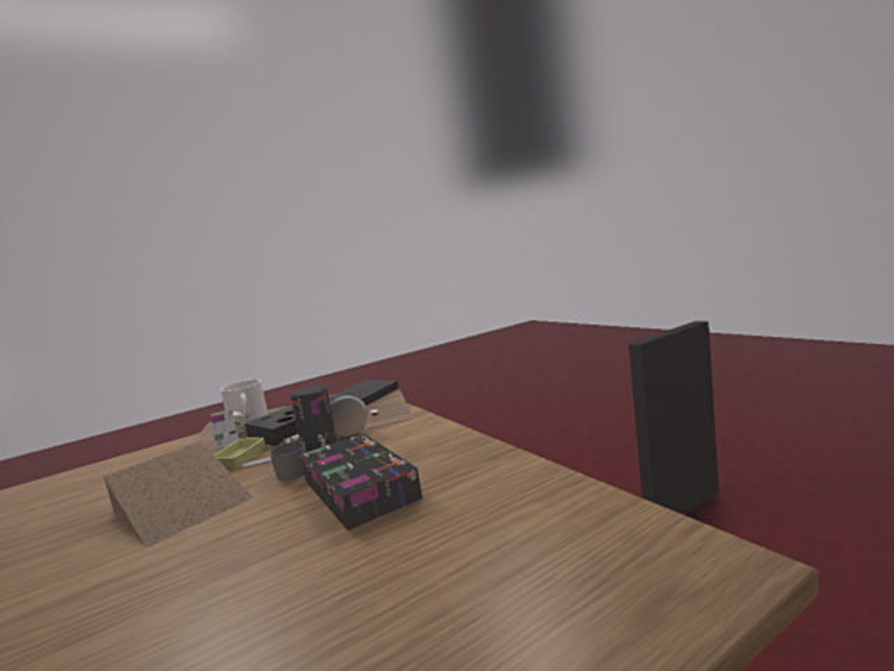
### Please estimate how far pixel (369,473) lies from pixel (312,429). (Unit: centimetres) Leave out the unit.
24

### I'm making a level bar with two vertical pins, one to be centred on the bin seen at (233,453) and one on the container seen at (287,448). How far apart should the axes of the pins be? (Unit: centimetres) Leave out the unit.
18

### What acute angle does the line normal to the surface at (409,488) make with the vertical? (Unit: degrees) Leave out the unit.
90

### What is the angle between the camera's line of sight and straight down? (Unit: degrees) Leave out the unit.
80

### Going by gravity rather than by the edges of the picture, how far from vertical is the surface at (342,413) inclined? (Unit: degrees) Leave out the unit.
0

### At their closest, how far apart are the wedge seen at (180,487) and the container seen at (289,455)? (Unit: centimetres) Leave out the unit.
5

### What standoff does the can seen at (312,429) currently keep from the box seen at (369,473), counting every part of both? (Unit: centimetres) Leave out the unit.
7

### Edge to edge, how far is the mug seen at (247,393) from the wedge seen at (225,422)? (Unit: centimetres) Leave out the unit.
7

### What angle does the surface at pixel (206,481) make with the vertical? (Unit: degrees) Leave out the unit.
73

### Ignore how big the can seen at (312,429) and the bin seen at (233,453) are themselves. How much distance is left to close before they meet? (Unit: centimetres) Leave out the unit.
11

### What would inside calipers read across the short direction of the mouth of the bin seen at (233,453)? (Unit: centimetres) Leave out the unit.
5

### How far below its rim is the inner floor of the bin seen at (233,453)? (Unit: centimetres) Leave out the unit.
2

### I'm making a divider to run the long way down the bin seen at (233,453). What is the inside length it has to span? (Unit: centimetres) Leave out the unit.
8

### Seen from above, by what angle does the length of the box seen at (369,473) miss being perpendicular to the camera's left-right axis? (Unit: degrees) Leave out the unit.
30

